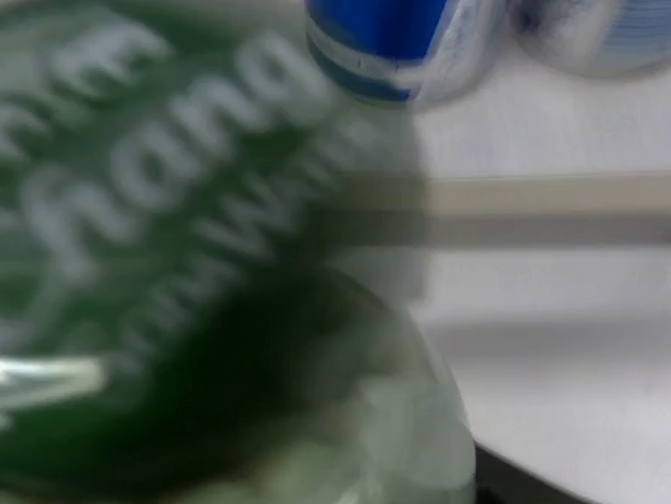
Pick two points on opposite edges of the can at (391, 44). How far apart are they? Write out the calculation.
Actual span ≈ 4.8 cm
Edges: (309, 44), (495, 44)
Span in the image = 495 − 309 = 186 px
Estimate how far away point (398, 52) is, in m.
0.14
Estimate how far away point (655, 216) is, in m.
0.21
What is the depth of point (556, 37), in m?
0.15
